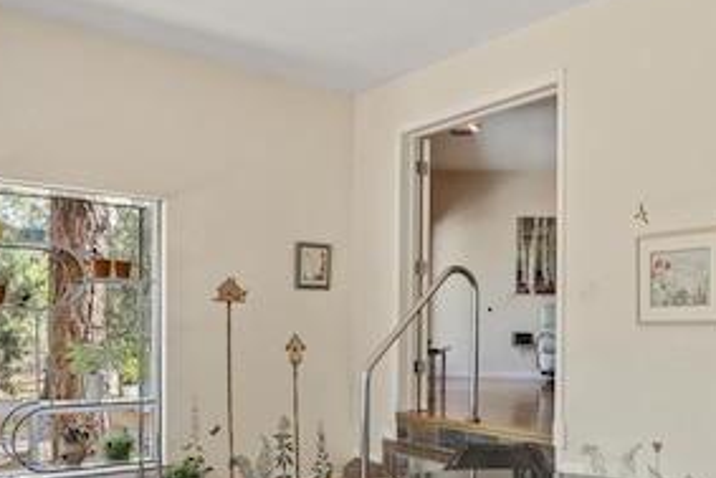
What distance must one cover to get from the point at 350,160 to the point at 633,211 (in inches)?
112

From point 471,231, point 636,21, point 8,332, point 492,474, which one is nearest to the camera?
point 492,474

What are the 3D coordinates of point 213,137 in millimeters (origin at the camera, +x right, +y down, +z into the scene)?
(-948, -664, 5539)

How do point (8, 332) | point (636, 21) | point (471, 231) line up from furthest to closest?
1. point (471, 231)
2. point (8, 332)
3. point (636, 21)

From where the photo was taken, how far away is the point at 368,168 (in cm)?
597

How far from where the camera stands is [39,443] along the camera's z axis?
15.8 feet

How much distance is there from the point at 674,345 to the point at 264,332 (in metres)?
3.11

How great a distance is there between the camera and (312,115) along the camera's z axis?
6.00m

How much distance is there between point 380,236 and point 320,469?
1.84 m

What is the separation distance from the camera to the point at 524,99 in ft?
15.2

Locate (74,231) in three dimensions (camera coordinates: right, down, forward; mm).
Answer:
(-1741, -8, 5125)

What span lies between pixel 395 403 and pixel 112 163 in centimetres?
247

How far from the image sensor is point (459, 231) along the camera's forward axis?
1022 centimetres

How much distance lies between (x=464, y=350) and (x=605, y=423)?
266 inches

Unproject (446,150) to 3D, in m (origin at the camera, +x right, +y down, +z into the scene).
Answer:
(1.07, -1.00, 8.75)

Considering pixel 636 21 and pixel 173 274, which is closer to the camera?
pixel 636 21

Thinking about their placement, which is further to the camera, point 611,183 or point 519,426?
point 519,426

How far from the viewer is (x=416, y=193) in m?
5.59

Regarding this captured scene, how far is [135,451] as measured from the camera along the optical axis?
505 cm

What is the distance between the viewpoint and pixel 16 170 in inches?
192

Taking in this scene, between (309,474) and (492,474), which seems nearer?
(492,474)

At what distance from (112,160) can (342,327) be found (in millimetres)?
1998

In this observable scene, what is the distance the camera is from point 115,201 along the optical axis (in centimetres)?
512
